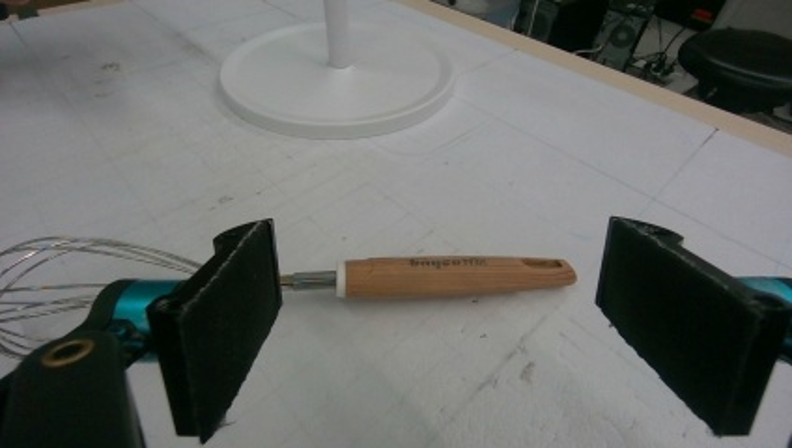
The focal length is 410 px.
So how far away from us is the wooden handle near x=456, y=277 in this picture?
19.3cm

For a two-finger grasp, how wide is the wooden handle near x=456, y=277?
1.9cm

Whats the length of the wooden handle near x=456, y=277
11.7cm

